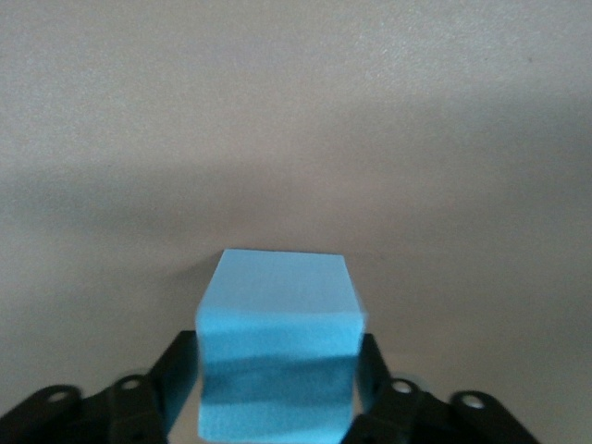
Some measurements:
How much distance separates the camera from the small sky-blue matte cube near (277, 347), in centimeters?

13.2 centimeters.

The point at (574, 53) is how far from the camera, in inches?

6.0 inches.

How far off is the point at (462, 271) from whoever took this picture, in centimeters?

17.8 centimeters.

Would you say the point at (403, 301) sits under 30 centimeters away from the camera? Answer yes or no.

Yes.

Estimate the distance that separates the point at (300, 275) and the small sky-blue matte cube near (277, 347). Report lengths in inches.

1.4 inches.

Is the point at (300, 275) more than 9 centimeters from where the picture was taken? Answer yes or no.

Yes.

